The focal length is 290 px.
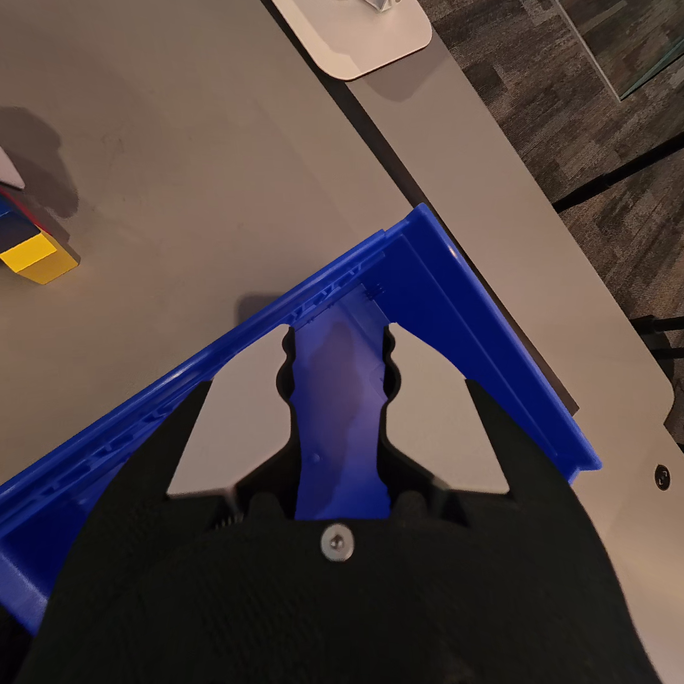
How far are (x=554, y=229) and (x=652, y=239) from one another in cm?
209.9

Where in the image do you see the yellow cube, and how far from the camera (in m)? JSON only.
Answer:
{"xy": [37, 259], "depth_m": 0.176}

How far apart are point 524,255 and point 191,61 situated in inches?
14.97

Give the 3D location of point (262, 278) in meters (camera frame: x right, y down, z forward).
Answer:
(-0.067, -0.053, 0.241)

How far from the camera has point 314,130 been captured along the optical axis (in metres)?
0.27

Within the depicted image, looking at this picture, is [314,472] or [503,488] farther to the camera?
[314,472]

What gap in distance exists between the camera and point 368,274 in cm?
24.3

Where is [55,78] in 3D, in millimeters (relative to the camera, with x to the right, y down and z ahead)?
(-211, -194, 211)

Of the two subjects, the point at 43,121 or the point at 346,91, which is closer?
the point at 43,121

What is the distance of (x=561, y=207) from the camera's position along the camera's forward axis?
68.6 centimetres

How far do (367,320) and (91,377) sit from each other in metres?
0.21

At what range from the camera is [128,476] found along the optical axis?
0.214 ft

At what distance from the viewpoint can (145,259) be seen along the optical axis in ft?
0.71

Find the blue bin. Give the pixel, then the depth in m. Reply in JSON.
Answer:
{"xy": [462, 333], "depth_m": 0.209}

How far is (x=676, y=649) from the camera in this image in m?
0.38

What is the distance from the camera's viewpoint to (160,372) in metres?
0.21

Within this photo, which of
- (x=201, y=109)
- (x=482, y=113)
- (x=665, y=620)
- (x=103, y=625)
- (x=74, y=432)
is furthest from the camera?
(x=665, y=620)

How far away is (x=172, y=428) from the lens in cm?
7.7

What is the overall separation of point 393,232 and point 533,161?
178.3 cm
